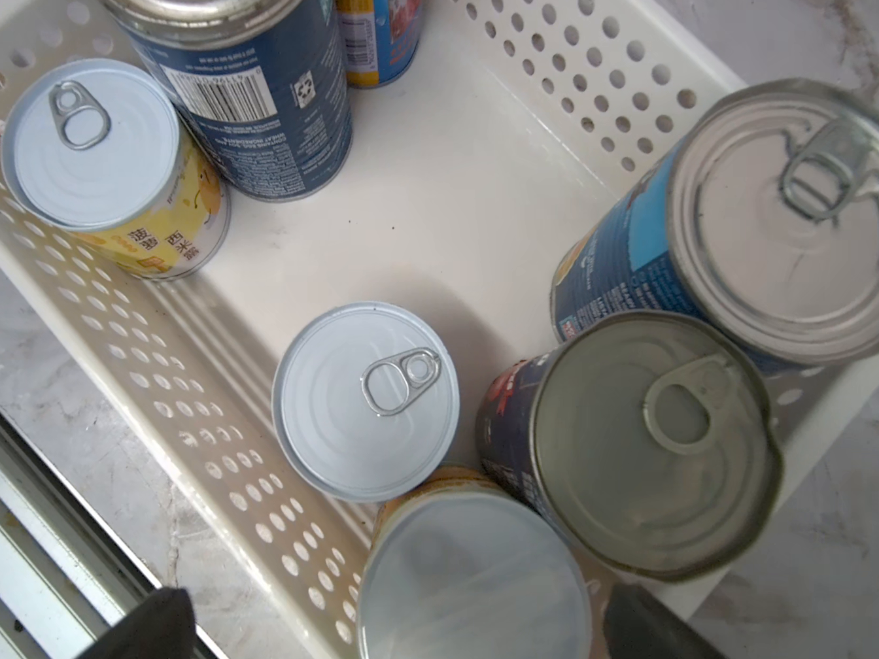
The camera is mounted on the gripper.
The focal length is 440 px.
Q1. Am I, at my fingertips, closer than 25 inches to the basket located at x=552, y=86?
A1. Yep

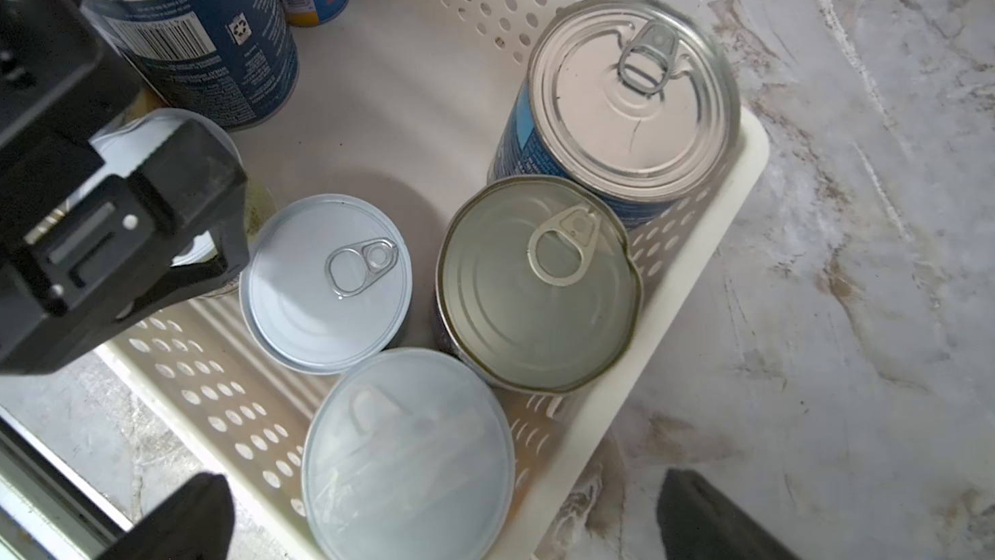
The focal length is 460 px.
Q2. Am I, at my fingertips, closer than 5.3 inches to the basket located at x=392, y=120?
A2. Nope

